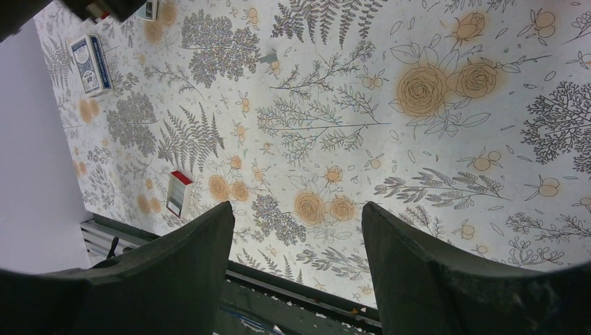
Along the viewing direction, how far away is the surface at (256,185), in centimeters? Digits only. 38.6
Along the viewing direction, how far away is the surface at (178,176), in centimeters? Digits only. 45.4
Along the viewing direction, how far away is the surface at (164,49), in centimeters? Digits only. 41.2
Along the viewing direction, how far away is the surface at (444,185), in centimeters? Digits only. 26.4
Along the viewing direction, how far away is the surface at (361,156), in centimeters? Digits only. 29.9
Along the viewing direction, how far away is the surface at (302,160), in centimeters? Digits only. 33.8
